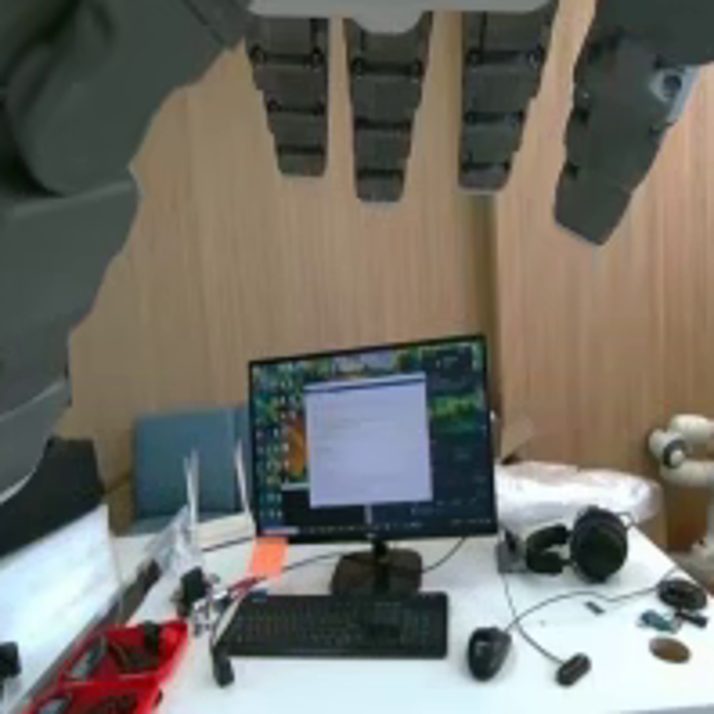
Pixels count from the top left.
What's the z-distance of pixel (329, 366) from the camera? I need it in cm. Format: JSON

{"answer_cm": 113.1}

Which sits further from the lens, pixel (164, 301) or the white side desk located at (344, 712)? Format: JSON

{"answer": "pixel (164, 301)"}

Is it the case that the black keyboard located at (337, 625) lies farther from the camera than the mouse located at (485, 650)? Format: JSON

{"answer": true}

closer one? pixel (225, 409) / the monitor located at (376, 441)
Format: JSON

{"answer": "monitor located at (376, 441)"}

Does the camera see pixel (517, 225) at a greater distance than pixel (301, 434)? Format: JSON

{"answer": true}

